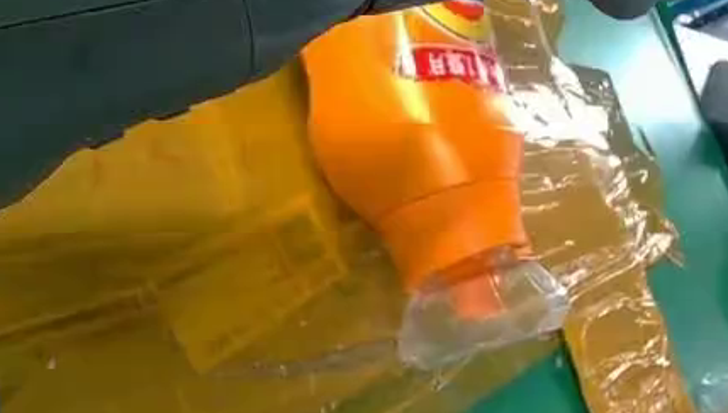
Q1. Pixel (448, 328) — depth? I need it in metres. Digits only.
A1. 0.235

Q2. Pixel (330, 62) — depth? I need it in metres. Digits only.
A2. 0.249

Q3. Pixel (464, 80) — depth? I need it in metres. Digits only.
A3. 0.247

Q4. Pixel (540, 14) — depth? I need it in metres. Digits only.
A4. 0.429

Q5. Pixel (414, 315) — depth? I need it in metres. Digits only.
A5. 0.239

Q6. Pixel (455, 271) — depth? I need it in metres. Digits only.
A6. 0.233

